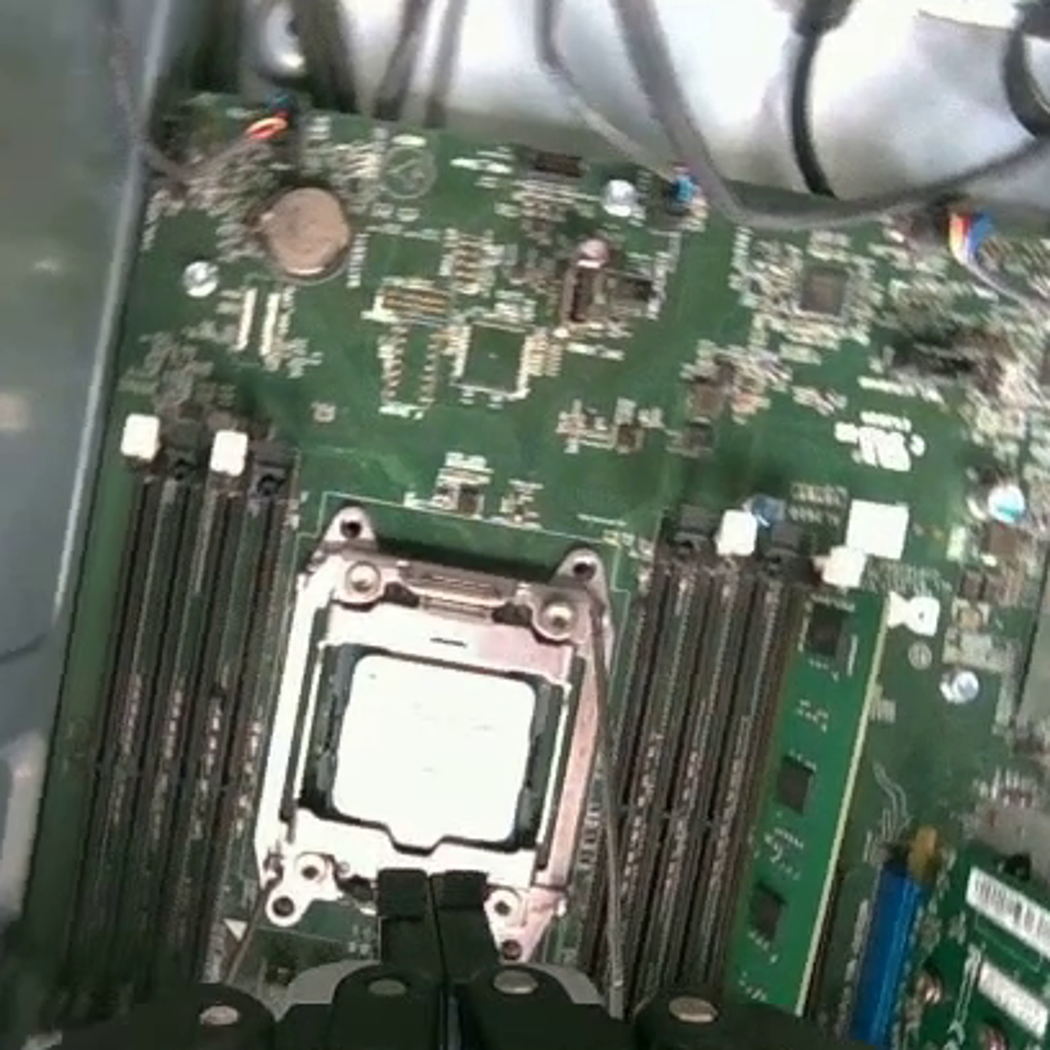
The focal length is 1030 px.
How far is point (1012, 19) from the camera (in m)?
0.25
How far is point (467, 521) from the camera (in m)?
0.24
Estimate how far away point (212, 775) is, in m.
0.25
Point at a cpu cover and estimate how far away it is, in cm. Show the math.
Pixel: (585, 716)
Endpoints: (276, 710), (596, 765)
Size in pixels = √((596 − 276)² + (765 − 710)²) = 325 px
Real size ≈ 7.7 cm
Depth = focal length × real size ÷ size in pixels = 1030 × 7.7 ÷ 325 = 24.4 cm
